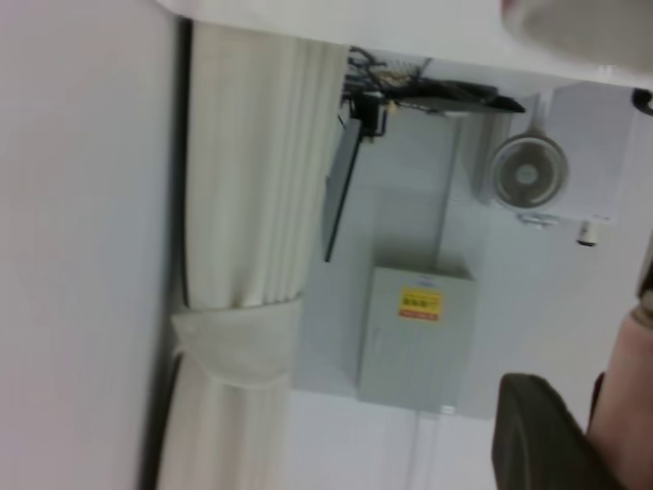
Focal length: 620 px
<question>Camera-to-grey box at (418, 338) range? Give it in meters. Roughly is fine.</question>
<answer>3.4 m.</answer>
<question>Is the surface at (86, 78) in excess of 0.25 m from the lens? Yes or no?</question>
<answer>Yes.</answer>
<question>From where this photo was taken, how far away is the surface at (568, 287)? Give it in meters. Roughly is fine.</question>
<answer>3.4 m.</answer>
<question>Give me the depth of the surface at (407, 356). Give it in meters. Roughly is fine.</question>
<answer>3.4 m.</answer>
<question>The surface at (272, 173) is how far from the camera? Give it in meters. Roughly is fine.</question>
<answer>0.7 m.</answer>
